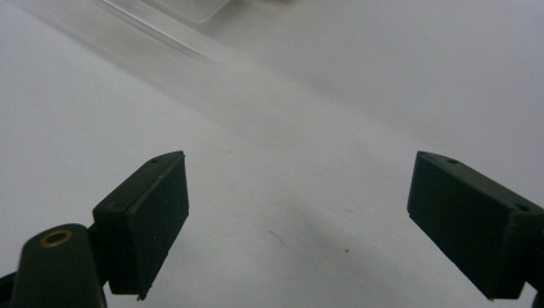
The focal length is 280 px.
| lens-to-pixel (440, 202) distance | 3.2 inches |
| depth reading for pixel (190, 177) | 5.9 inches |
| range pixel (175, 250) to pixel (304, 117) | 4.1 inches |
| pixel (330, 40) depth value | 8.1 inches |
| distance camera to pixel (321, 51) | 7.8 inches |
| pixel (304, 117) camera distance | 6.8 inches |
